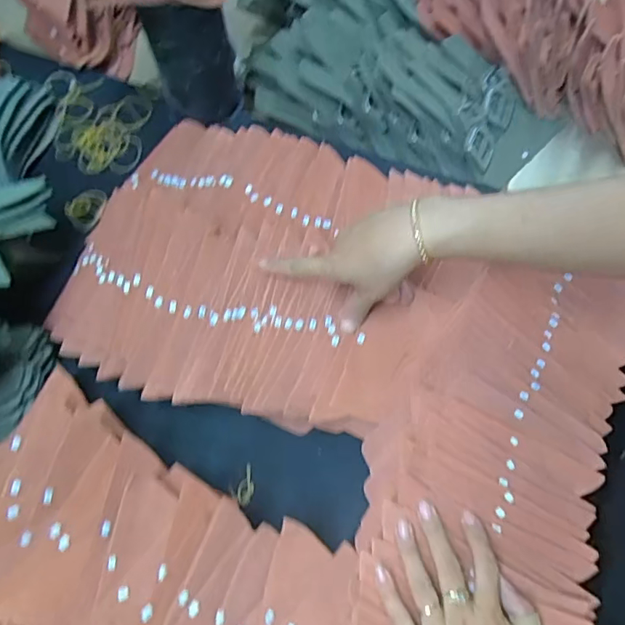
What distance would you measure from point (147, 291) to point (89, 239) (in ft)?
0.44

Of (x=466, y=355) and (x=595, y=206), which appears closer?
(x=595, y=206)

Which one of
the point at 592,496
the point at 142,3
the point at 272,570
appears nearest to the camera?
the point at 272,570

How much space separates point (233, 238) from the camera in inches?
19.13

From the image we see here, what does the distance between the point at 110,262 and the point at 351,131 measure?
0.33 meters

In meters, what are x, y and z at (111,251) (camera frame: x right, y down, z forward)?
(-0.207, -0.063, 0.527)

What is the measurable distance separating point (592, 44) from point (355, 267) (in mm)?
454

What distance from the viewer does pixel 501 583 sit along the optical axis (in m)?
0.40

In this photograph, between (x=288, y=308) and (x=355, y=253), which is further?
(x=288, y=308)

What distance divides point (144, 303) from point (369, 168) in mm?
273

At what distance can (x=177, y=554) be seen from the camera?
407 millimetres

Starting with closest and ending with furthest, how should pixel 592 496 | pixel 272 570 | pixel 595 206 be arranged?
pixel 595 206 < pixel 272 570 < pixel 592 496

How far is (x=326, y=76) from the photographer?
0.62 metres

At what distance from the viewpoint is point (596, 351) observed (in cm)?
47.4

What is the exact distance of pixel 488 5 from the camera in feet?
1.93

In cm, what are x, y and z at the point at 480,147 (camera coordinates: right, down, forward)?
(19.8, -19.4, 60.5)

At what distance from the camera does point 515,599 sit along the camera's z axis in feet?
1.26

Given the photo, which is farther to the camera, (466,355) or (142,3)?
(142,3)

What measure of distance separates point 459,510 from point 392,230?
0.770ft

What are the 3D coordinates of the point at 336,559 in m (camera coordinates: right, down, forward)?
(0.020, 0.203, 0.421)

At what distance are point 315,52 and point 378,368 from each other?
0.40 meters

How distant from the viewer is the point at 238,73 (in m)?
0.69

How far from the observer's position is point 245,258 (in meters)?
0.48
